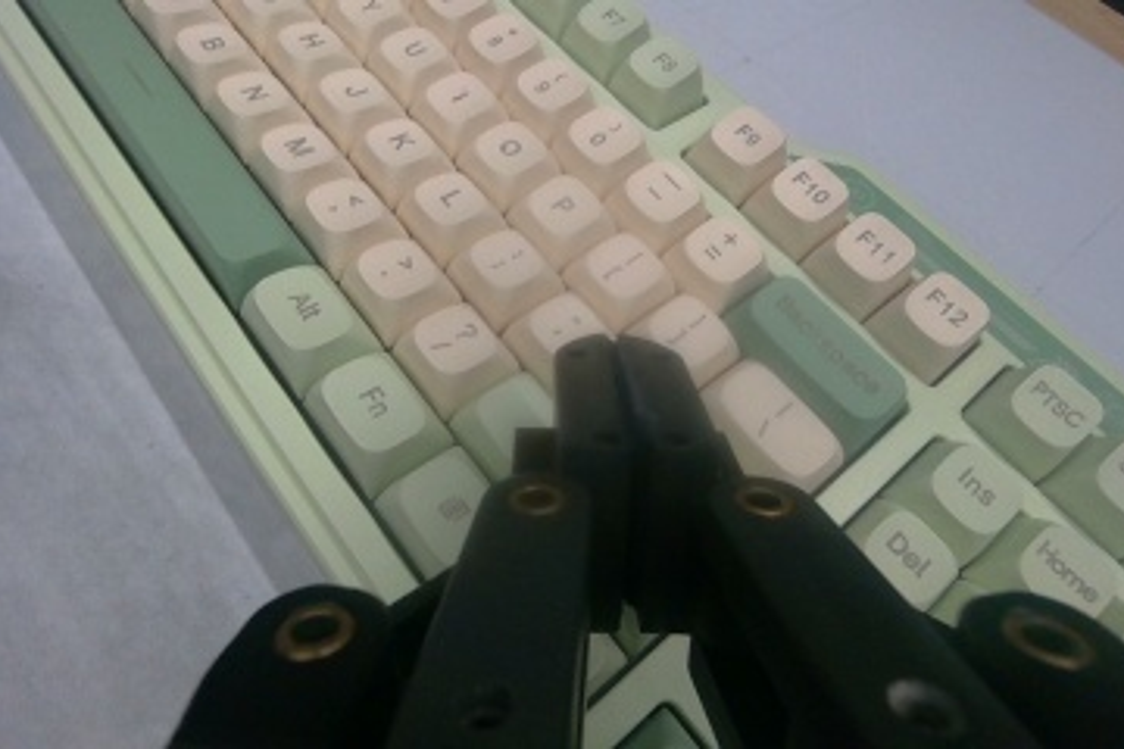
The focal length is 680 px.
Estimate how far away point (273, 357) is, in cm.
12.4
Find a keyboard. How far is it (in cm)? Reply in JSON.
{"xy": [413, 188], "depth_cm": 14.2}
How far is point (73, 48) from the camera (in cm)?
14.8
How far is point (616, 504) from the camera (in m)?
0.077
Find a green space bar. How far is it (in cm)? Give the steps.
Pixel: (245, 241)
Endpoints: (129, 156), (199, 108)
Apparent span = sqrt((199 - 129)**2 + (156 - 108)**2) = 85 px
True span ~ 1.7 cm
Depth = focal length * true span / apparent span = 680 * 1.7 / 85 = 13.6 cm
